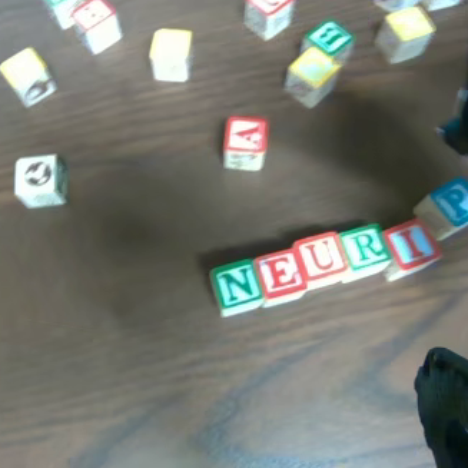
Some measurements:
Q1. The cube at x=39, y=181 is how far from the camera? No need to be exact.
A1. Approximately 0.35 m.

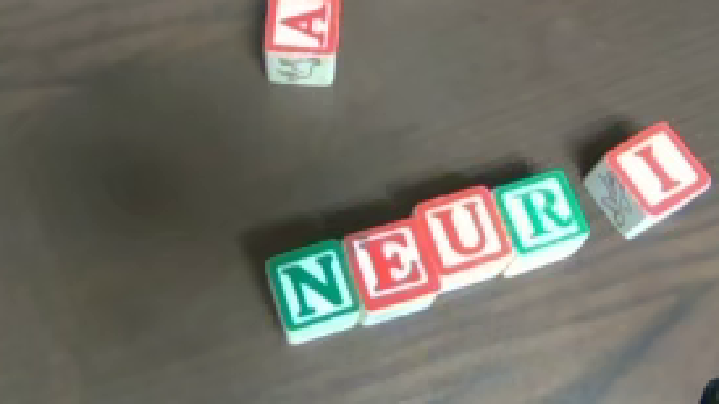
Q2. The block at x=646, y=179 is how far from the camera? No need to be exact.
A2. Approximately 0.32 m.

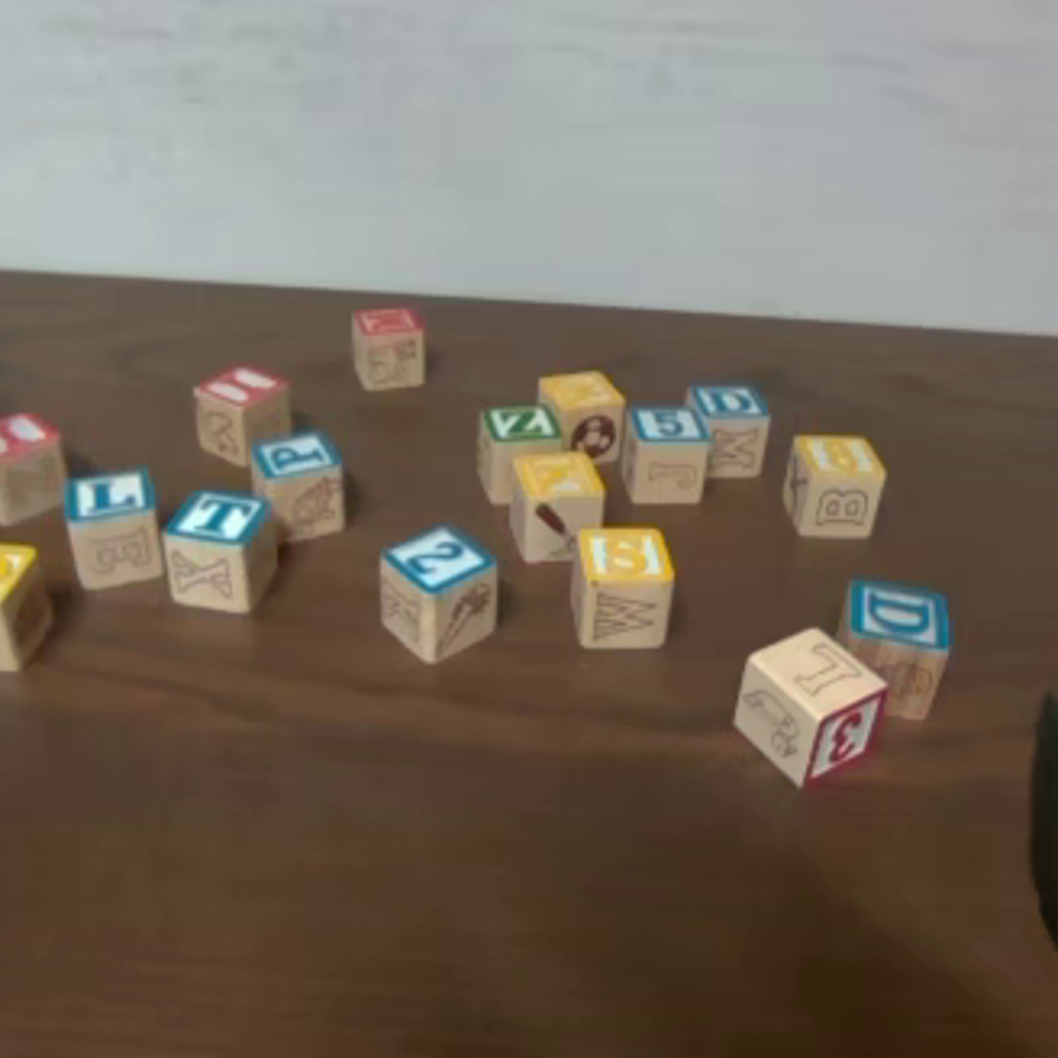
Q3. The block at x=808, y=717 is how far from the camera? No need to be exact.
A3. Approximately 0.29 m.

